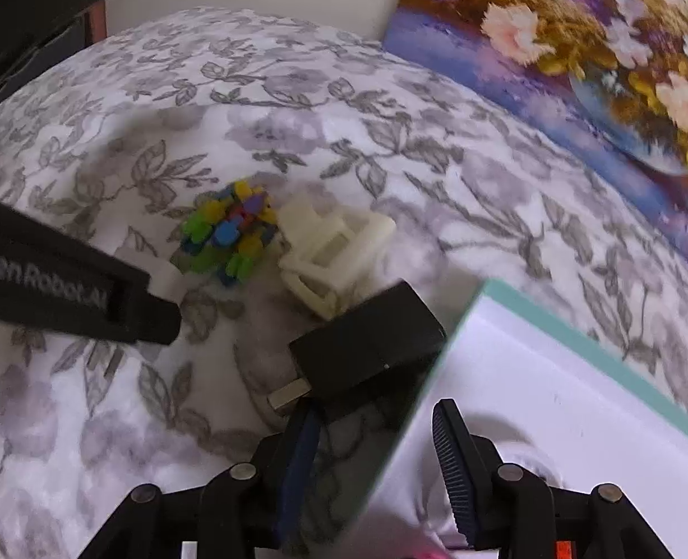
> What's the depth to the spot at (533, 175)?
Options: 45.0 cm | 25.7 cm | 137.6 cm | 78.7 cm
25.7 cm
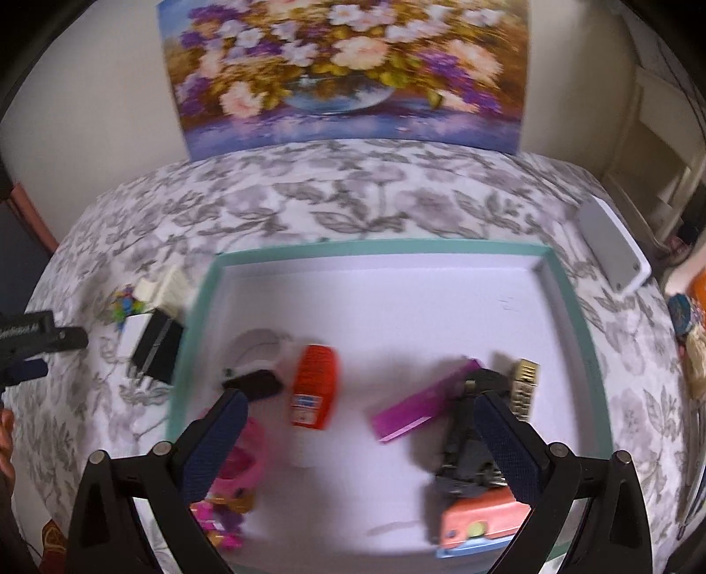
> What's the depth to the spot at (458, 455)?
Options: 12.2 cm | 7.1 cm
12.2 cm
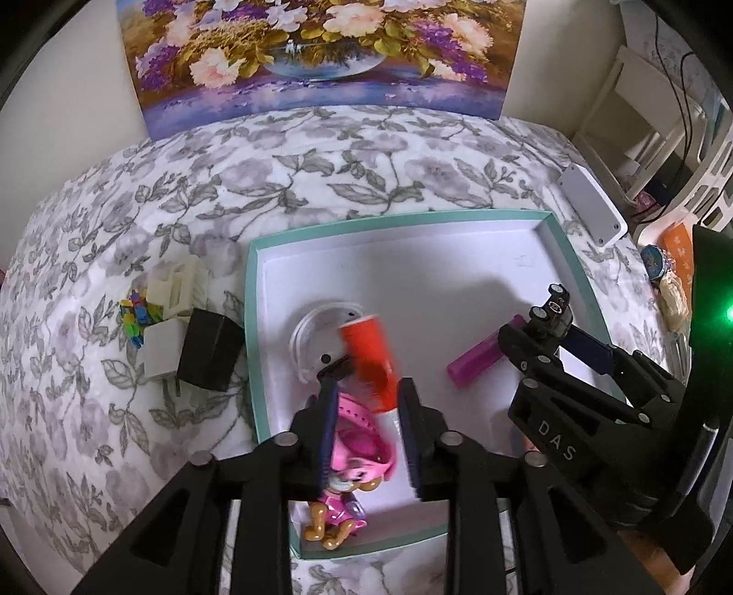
> What's the depth to the spot at (170, 404)?
Options: 17.7 cm | 10.7 cm
17.7 cm
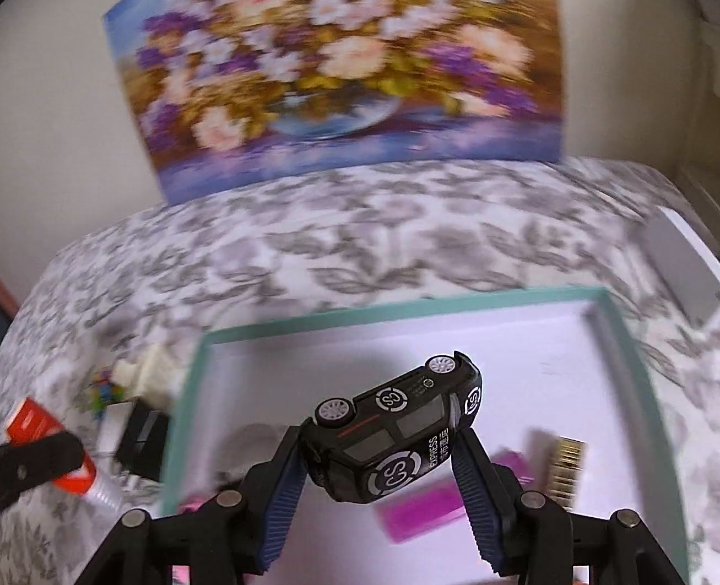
> What's the depth to the spot at (334, 227)?
Options: 65.4 cm | 32.3 cm
32.3 cm
